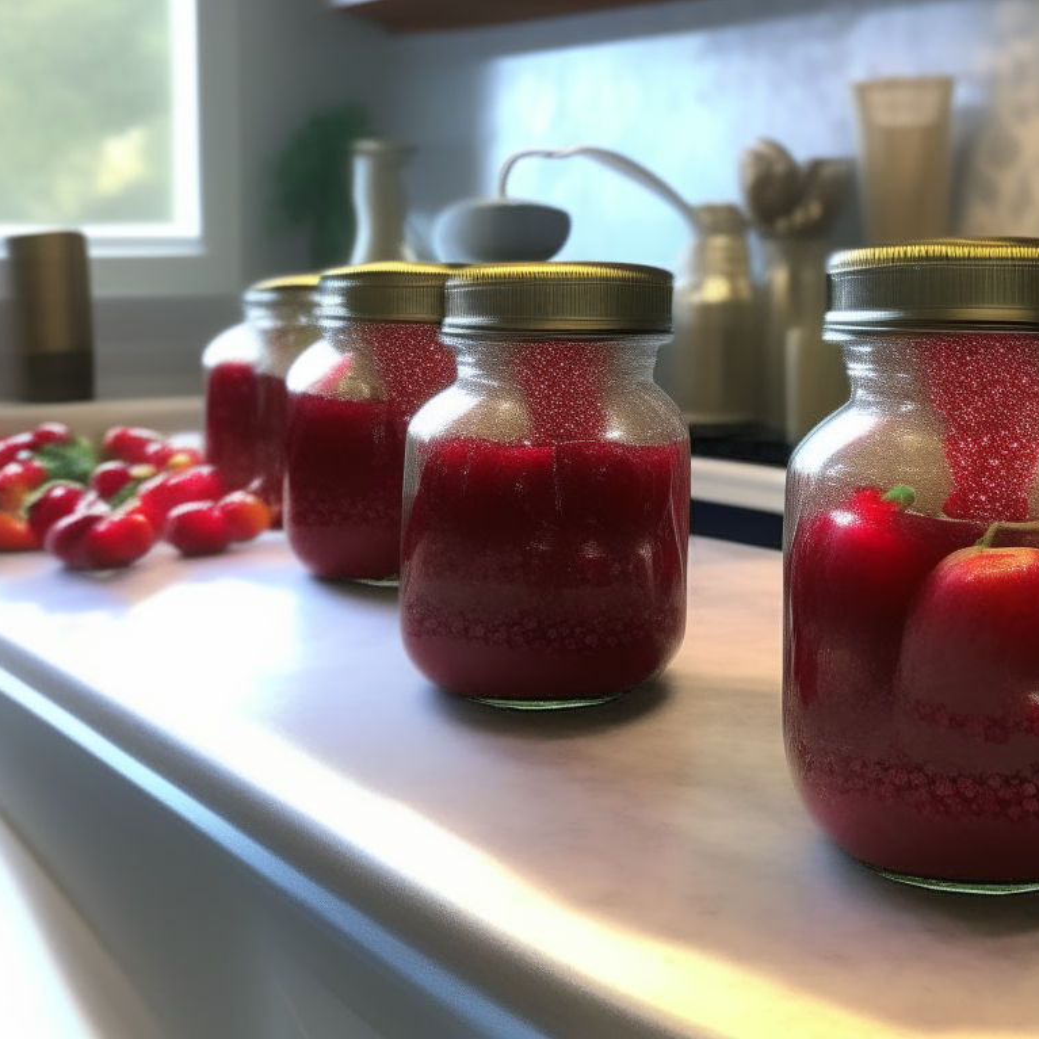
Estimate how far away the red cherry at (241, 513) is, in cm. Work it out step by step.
Endpoints: (235, 491), (254, 538)
Physical size: about 3.8 cm
Apparent size = sqrt((254 - 235)^2 + (538 - 491)^2) = 51 px
Focal length: about 1490 px
Depth = focal length * physical size / apparent size = 1490 * 3.8 / 51 = 111.0 cm
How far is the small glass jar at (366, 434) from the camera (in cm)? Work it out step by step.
Endpoints: (374, 262), (363, 579)
Physical size: about 20.0 cm
Apparent size = sqrt((374 - 363)^2 + (579 - 262)^2) = 317 px
Depth = focal length * physical size / apparent size = 1490 * 20.0 / 317 = 94.0 cm
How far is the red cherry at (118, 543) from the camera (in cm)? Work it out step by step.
Endpoints: (82, 539), (155, 539)
Physical size: about 5.1 cm
Apparent size = 155 - 82 = 73 px
Depth = focal length * physical size / apparent size = 1490 * 5.1 / 73 = 104.1 cm
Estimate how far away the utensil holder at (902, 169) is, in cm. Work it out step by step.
Endpoints: (899, 77), (914, 240)
Physical size: about 20.0 cm
Apparent size = sqrt((914 - 899)^2 + (240 - 77)^2) = 164 px
Depth = focal length * physical size / apparent size = 1490 * 20.0 / 164 = 181.7 cm
